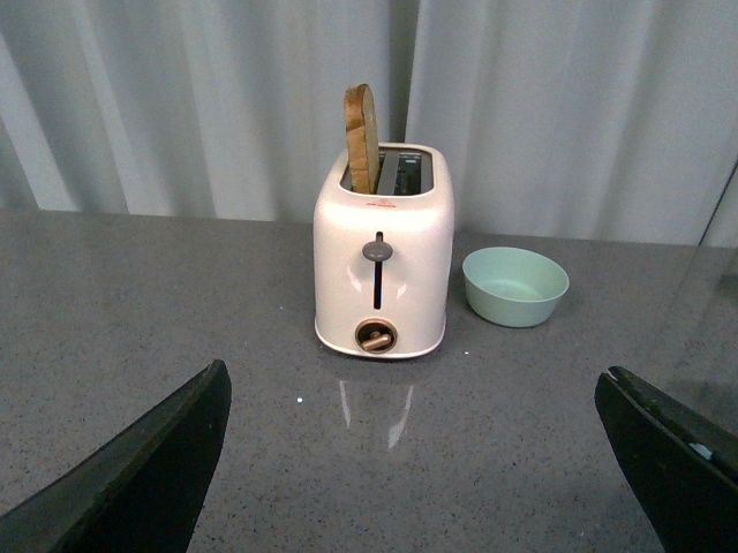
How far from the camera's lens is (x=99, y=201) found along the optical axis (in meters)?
0.763

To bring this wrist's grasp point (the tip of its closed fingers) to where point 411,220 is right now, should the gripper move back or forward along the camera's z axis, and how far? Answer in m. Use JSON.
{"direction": "forward", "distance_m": 0.274}

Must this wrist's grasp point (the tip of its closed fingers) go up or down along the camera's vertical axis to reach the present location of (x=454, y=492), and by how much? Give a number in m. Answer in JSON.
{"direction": "down", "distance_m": 0.134}

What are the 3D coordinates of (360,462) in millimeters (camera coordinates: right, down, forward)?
(-6, 141, 360)

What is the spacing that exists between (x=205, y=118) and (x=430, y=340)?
46.6 centimetres

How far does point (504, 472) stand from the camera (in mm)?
354

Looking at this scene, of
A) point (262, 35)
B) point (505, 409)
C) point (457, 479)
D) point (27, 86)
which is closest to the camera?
point (457, 479)

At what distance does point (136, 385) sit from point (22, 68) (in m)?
0.518

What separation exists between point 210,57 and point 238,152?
5.16 inches

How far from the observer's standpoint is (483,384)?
0.437 metres

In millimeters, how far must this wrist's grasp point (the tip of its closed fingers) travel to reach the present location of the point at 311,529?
262

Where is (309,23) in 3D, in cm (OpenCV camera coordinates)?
(-7.4, -32.7, 57.6)

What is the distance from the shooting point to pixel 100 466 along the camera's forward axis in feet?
0.223

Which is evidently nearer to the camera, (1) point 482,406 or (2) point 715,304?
(1) point 482,406

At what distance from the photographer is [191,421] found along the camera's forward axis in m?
0.082

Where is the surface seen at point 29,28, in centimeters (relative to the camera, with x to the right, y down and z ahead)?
(-45.3, -34.0, 61.0)

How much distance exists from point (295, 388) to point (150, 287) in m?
0.268

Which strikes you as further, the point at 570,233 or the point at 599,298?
the point at 570,233

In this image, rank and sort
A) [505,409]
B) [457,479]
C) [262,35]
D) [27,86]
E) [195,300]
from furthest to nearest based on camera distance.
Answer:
[27,86], [262,35], [195,300], [505,409], [457,479]

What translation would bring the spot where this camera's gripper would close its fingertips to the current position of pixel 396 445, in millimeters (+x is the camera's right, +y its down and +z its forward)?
(14, 111, 273)

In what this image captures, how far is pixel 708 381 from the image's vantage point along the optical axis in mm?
444

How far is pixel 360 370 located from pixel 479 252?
226mm

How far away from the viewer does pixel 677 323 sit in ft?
1.740

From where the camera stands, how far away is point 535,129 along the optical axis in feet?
2.066

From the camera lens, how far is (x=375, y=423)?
0.394m

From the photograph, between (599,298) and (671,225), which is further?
(671,225)

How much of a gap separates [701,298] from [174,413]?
0.673 meters
